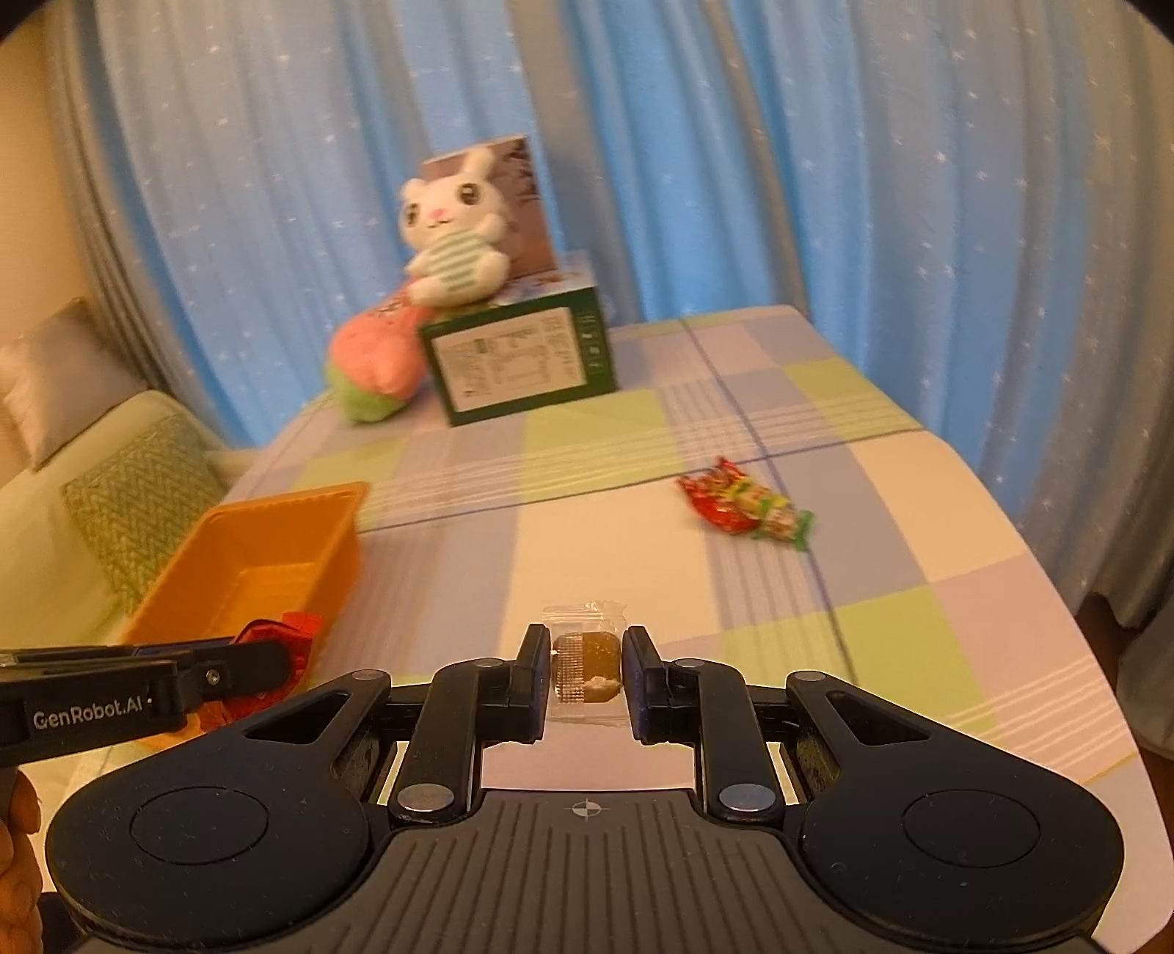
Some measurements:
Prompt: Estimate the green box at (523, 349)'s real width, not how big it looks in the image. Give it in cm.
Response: 20.0

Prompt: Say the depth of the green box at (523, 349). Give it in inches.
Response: 23.0

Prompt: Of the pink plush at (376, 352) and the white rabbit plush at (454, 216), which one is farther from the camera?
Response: pink plush

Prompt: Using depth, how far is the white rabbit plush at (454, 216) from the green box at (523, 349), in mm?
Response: 174

